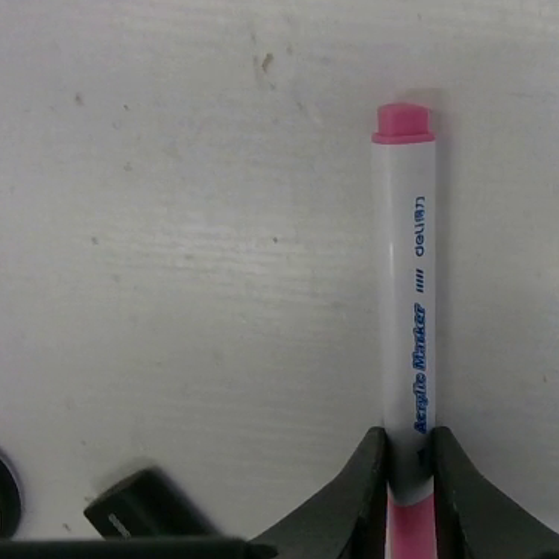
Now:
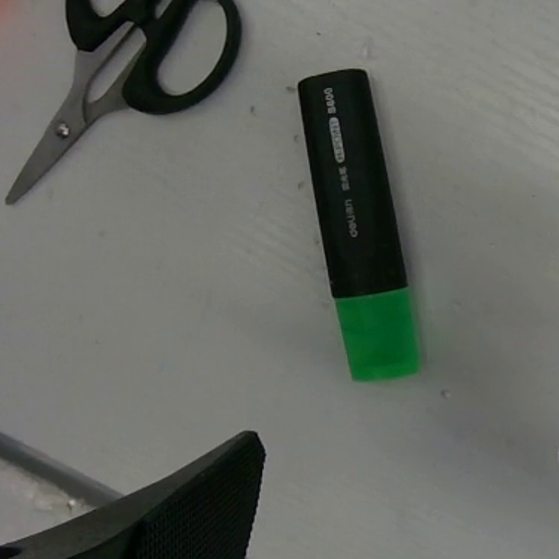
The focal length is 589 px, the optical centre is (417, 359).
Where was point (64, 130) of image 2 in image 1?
out of view
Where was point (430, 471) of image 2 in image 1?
out of view
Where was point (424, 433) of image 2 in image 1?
out of view
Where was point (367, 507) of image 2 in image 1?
out of view
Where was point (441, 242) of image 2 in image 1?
out of view
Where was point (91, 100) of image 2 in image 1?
out of view
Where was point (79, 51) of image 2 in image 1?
out of view
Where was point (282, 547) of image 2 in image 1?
out of view
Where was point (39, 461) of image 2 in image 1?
out of view
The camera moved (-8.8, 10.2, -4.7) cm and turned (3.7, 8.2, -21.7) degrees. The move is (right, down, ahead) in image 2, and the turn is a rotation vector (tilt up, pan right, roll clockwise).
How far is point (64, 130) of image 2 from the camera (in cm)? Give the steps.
In image 1: out of view, so can't triangulate
Depth by eye: about 21.2 cm
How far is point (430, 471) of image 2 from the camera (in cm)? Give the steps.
In image 1: out of view, so can't triangulate
Depth by eye: about 23.9 cm
